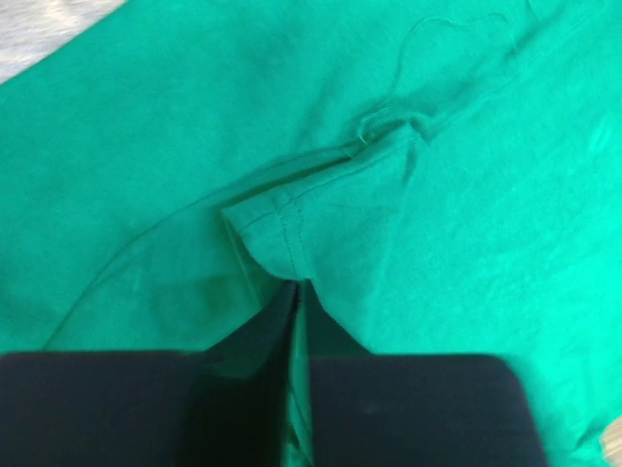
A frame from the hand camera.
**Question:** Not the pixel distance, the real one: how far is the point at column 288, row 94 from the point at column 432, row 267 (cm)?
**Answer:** 10.4 cm

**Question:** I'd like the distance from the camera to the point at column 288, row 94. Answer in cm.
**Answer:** 13.6 cm

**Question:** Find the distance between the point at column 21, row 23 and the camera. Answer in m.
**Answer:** 0.115 m

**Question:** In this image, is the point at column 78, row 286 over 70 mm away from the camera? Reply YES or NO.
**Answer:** YES

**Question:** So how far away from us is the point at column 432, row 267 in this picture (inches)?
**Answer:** 7.2 in

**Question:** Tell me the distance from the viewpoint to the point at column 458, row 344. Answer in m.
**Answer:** 0.202 m

